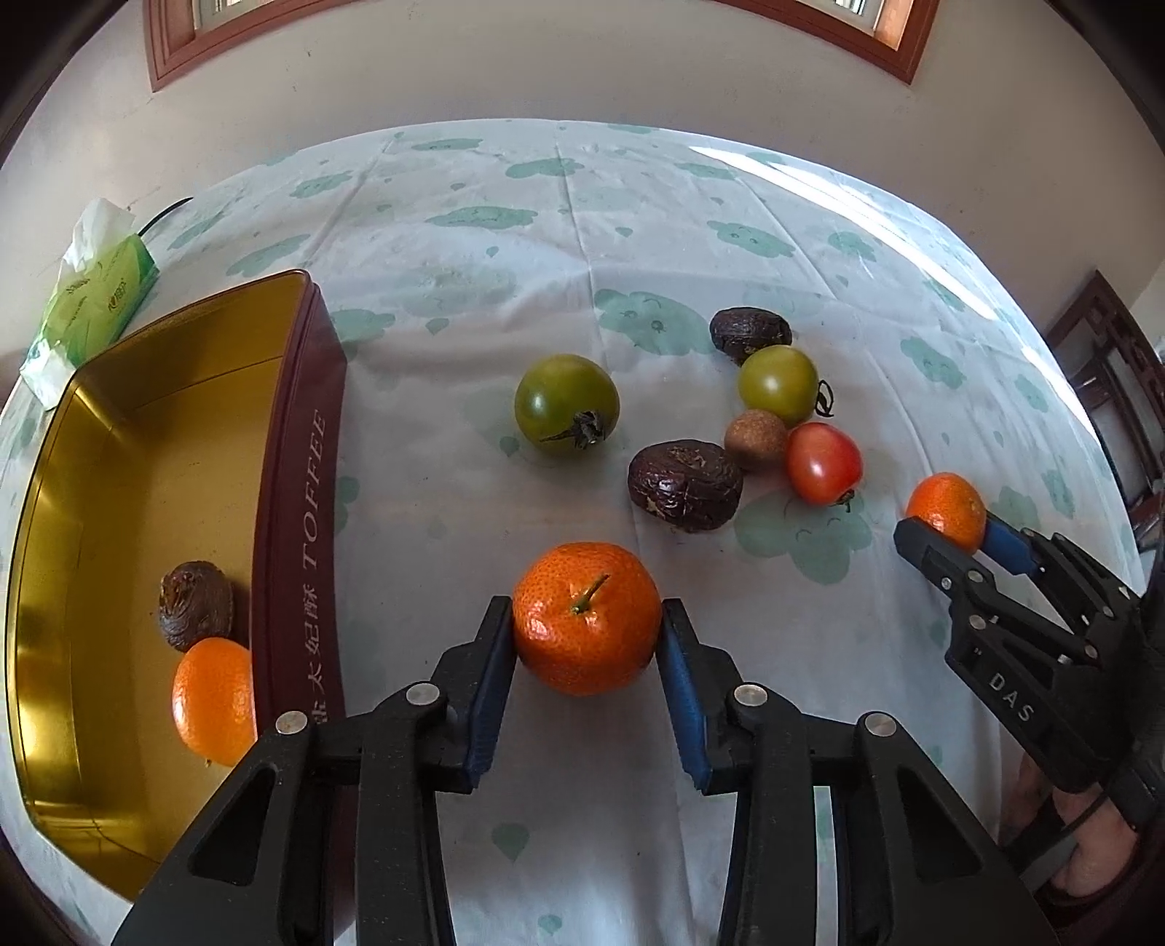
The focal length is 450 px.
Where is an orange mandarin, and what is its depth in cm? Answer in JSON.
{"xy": [587, 615], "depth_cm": 10.1}
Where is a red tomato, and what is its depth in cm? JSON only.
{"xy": [825, 463], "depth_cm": 14.9}
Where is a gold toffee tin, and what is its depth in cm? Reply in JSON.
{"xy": [299, 466], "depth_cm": 12.0}
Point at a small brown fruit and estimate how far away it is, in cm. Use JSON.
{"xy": [756, 439], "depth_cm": 15.8}
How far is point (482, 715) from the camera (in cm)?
7.6
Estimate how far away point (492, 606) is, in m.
0.112
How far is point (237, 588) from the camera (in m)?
0.128
